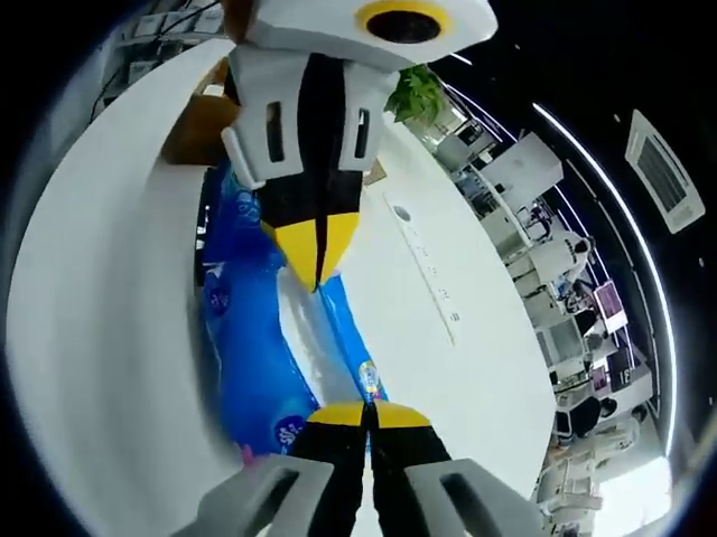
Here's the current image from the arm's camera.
how far apart the pack @ (251, 358) and the brown cardboard shoe box @ (202, 125)
(Unit: cm) Leave out the unit.
24.1
how far apart pixel (351, 365) and pixel (454, 292)
(Unit: cm) Leave out the unit.
31.8
how far apart pixel (560, 264) and pixel (406, 377)
(Unit: cm) Leave out the unit.
250.5
how far apart pixel (396, 352) and pixel (337, 186)
(Unit: cm) Leave out the unit.
19.3
depth from camera for the brown cardboard shoe box @ (202, 125)
(Unit: cm) Leave out the unit.
15.5
is pixel (351, 365) further away than 5.7 cm from cam
(Y/N)
Y
Work out how far the pack @ (251, 358) is from the camera's viewpoint. (Unit: cm) Leave out the unit.
10.8
